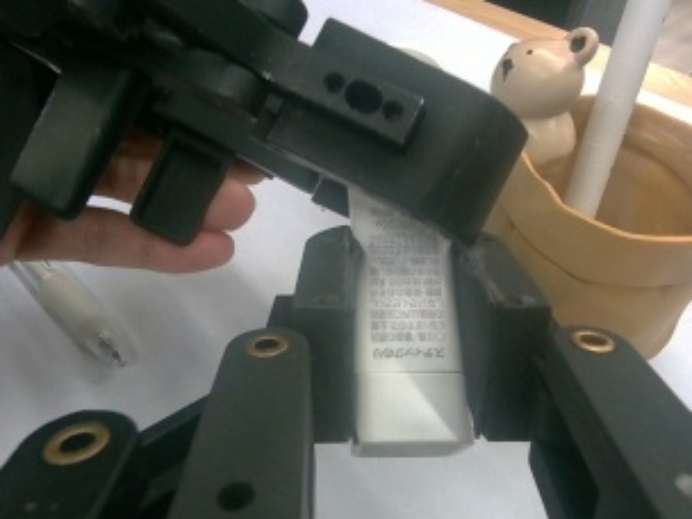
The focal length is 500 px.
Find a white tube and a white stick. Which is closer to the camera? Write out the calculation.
White tube: at (406, 342), depth ≈ 8.3 cm
White stick: at (618, 92), depth ≈ 15.6 cm
Comparison: 8.3 < 15.6
Answer: white tube
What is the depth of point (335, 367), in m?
0.076
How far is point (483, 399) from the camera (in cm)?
7.7
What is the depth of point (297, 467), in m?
0.051
